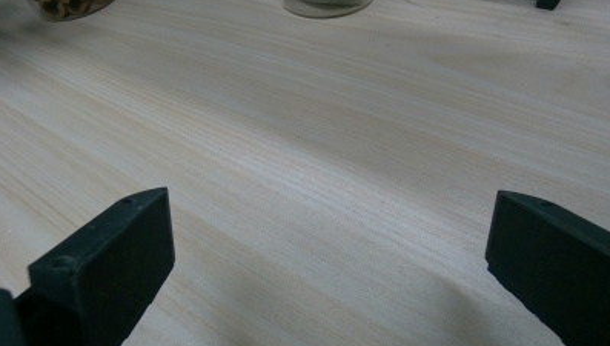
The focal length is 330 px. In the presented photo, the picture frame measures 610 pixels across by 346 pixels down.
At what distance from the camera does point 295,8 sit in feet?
0.724

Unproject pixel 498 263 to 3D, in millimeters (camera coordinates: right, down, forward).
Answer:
(50, 24, 87)

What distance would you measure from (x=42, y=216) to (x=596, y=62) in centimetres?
27.0

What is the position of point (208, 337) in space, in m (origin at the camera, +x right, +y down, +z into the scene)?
(-0.031, 0.053, 0.106)

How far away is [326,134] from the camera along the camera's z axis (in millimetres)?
155

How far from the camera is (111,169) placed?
0.501ft

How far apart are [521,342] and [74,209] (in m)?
0.173

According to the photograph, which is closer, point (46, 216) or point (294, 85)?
point (46, 216)

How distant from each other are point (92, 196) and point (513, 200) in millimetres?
158

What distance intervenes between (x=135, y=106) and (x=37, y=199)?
0.064m

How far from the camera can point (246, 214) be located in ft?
0.436

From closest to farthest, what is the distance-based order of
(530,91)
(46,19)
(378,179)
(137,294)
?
(137,294) → (378,179) → (530,91) → (46,19)

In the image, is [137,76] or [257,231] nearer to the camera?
[257,231]

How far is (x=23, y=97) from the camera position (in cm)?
19.2

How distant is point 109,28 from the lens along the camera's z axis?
9.15 inches

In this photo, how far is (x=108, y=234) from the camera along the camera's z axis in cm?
6.1

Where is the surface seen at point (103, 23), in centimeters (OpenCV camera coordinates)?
(-14.5, -10.7, 23.7)

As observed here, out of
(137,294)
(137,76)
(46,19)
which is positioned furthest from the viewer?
(46,19)

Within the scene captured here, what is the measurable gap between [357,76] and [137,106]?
4.69 inches

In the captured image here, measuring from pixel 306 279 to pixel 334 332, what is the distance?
2.0cm

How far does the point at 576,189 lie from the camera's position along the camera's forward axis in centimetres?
12.8

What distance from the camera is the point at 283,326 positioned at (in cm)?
10.7

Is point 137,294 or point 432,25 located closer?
point 137,294
